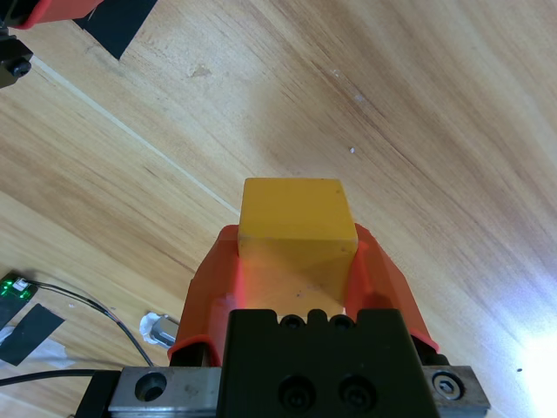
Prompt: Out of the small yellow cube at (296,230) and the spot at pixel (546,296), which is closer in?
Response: small yellow cube at (296,230)

